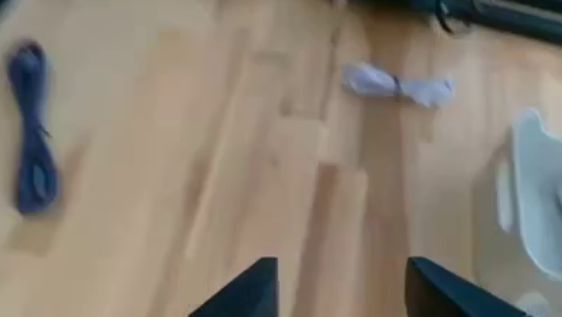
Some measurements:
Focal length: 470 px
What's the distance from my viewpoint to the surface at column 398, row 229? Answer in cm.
38
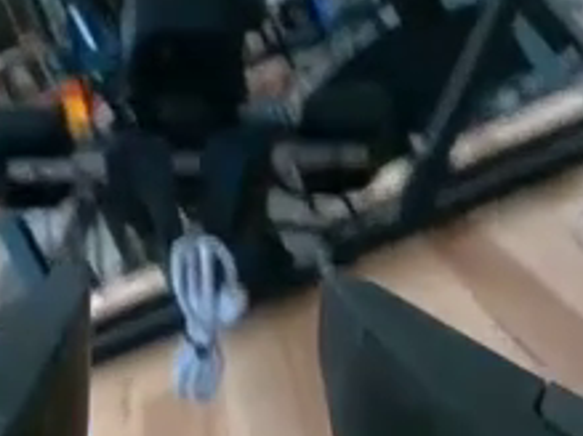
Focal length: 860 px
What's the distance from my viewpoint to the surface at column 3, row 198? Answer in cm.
41
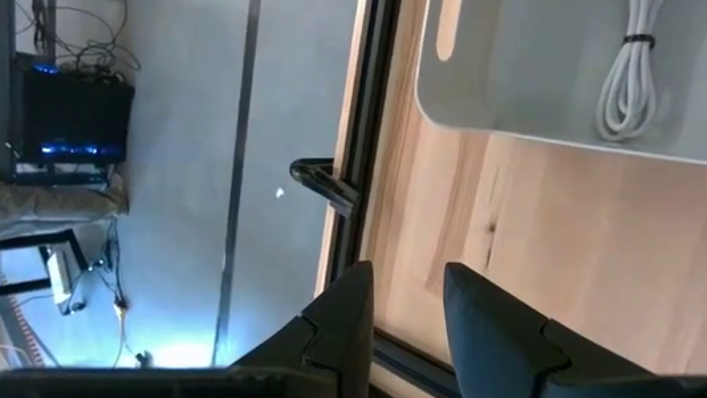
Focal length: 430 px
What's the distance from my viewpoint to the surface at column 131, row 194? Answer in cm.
252
